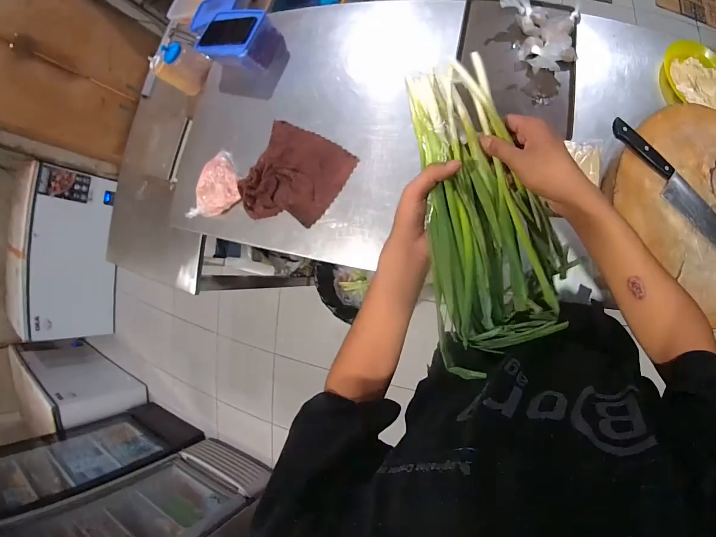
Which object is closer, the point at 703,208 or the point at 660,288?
the point at 660,288

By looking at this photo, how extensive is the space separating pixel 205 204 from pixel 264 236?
16.0cm

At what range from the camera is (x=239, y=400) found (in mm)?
1650

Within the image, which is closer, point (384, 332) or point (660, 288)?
point (660, 288)

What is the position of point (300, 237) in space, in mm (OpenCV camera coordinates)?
(-113, -60, 720)

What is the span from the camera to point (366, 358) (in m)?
0.44

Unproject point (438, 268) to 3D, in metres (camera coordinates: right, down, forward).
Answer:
(0.090, 0.000, 0.410)

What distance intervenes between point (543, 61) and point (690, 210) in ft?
1.17

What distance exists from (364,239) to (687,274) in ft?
1.86

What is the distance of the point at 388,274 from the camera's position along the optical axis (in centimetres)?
43.5

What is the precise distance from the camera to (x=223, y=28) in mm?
671

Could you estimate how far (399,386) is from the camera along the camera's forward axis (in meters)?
0.50

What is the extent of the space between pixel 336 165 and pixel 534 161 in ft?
1.44

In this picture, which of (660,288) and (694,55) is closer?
(660,288)

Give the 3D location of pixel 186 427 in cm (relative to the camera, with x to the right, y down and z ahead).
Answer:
(-91.9, 82.4, 164.5)

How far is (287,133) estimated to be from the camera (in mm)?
728

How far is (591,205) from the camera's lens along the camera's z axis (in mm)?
290

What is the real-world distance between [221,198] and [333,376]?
472mm

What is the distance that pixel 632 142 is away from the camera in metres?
0.41

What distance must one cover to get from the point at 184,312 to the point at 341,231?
1280 millimetres

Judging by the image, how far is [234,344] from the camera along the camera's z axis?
1.62 meters
